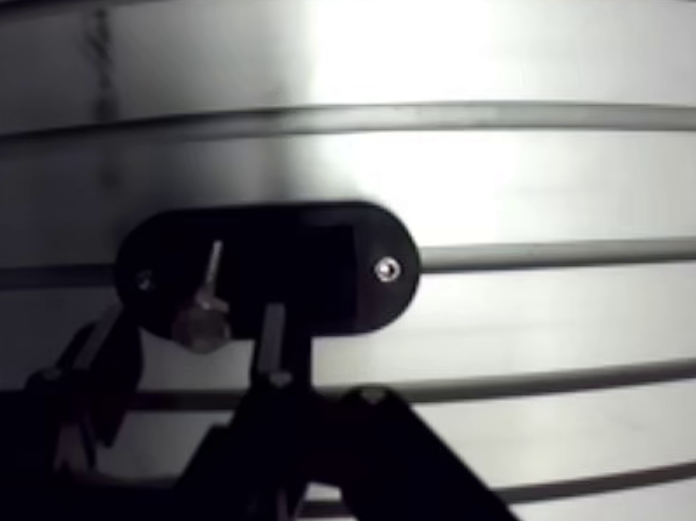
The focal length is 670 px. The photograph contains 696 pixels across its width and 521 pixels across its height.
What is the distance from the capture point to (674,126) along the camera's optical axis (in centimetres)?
22.9

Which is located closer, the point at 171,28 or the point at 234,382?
the point at 171,28

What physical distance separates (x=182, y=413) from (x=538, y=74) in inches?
7.03

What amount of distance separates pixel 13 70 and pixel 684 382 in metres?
0.287

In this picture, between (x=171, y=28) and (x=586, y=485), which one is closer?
(x=171, y=28)

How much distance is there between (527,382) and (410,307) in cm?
5.9

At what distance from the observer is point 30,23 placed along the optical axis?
20.8 centimetres

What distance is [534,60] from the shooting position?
21.7 centimetres

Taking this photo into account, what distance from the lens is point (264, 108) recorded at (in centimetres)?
21.8

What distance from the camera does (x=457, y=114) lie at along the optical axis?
0.745 feet

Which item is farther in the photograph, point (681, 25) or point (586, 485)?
point (586, 485)

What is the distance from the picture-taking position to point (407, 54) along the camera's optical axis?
8.49 inches

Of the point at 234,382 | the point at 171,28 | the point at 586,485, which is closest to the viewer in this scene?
the point at 171,28

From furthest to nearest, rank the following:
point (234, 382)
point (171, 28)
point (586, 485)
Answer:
1. point (586, 485)
2. point (234, 382)
3. point (171, 28)

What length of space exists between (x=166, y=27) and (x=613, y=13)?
156mm

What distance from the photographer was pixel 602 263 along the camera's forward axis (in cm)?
23.7

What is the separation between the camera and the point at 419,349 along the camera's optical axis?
24.0 cm

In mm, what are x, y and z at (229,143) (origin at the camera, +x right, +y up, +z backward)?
(-40, 39, -221)

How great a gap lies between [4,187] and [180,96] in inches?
2.97

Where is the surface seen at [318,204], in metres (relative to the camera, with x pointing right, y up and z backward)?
(-0.010, 0.019, -0.222)

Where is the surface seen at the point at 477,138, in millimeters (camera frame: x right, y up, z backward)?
(44, 41, -223)

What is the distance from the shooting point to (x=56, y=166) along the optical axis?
22.1 cm

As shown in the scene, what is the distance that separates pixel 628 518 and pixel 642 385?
65 mm
